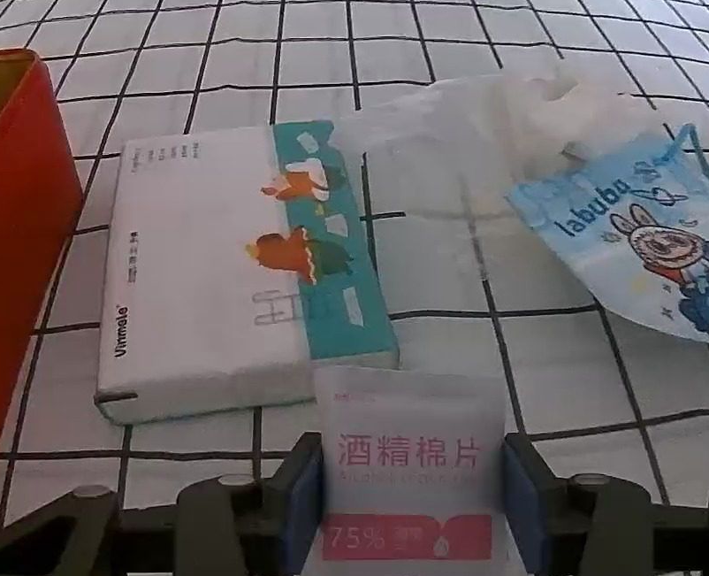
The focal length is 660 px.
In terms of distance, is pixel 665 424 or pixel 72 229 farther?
pixel 72 229

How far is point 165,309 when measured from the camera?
0.618 feet

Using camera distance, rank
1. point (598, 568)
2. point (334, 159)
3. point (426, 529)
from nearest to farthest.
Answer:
point (598, 568) < point (426, 529) < point (334, 159)

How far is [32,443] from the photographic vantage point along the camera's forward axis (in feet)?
0.59

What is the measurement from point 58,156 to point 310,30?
173mm

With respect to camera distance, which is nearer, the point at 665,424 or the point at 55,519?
the point at 55,519

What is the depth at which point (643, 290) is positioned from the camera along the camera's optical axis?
0.18 m

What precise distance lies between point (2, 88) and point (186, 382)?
0.15 m

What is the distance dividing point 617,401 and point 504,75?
4.88 inches

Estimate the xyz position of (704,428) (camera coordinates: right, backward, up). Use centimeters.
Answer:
(11.0, -18.6, -4.5)

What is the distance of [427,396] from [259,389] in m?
0.06

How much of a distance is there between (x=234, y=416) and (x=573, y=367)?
4.19 inches

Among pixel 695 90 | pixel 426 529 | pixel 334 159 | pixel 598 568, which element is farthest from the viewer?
pixel 695 90

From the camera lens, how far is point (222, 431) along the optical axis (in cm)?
18.5

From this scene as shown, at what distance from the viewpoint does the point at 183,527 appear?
8.5 centimetres

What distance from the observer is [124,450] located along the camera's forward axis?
0.592 ft

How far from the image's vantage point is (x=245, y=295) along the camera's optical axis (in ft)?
0.63

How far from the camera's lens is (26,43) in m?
0.34

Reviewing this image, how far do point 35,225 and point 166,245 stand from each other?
5.3 cm

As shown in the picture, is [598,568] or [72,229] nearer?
[598,568]

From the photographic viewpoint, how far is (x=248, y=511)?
10.0cm

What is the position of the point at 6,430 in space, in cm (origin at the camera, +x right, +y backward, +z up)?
(-10.9, -18.4, -4.4)

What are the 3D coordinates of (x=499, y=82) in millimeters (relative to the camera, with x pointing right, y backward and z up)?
(52, -229, 75)
